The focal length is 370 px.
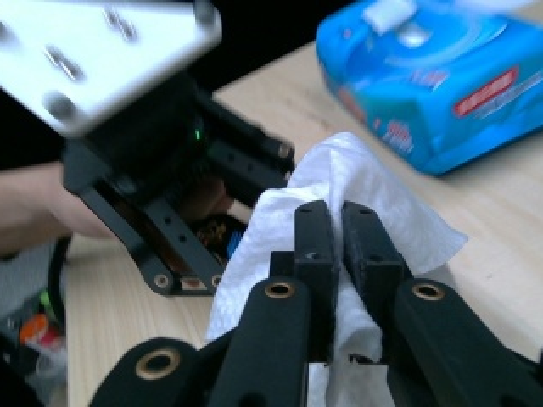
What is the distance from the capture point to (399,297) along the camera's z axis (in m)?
0.066

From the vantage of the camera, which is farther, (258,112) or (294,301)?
(258,112)

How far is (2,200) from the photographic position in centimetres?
26.6

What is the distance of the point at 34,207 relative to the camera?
0.262 m

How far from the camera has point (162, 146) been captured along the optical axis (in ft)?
0.523

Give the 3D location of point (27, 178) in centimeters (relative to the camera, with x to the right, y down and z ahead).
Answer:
(-16.6, -1.7, 26.2)

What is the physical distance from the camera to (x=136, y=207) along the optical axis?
0.165 metres

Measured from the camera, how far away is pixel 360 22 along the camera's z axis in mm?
340

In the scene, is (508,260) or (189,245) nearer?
(189,245)

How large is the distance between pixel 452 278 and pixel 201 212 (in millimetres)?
146

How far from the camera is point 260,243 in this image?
0.108 m

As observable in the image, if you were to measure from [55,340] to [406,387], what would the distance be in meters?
1.226

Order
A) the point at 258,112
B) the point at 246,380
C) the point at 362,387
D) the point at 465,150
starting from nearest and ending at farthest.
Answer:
1. the point at 246,380
2. the point at 362,387
3. the point at 465,150
4. the point at 258,112

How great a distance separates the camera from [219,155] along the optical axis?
172mm

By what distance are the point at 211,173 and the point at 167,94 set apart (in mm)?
55

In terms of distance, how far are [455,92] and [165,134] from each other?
18.0 centimetres

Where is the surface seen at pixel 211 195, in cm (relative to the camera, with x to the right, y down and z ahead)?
(-3.4, -0.4, 21.2)

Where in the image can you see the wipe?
(335,211)
